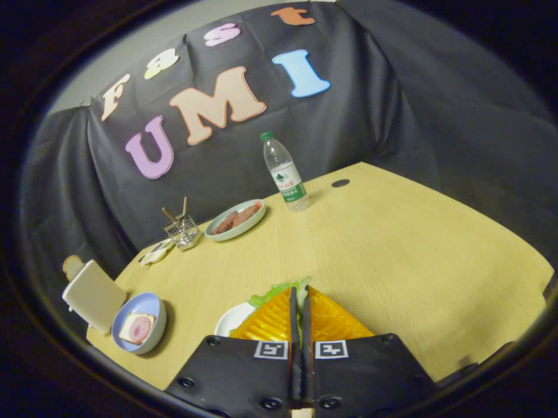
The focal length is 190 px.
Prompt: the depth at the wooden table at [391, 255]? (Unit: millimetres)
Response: 227 millimetres

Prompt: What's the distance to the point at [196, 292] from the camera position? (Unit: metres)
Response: 0.338 metres

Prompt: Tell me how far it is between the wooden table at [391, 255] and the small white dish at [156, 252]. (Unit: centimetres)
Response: 78.1 centimetres

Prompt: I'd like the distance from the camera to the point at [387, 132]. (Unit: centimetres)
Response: 62.7 centimetres

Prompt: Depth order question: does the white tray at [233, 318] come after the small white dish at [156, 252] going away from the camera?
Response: no

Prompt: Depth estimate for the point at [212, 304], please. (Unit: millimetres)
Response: 288 millimetres

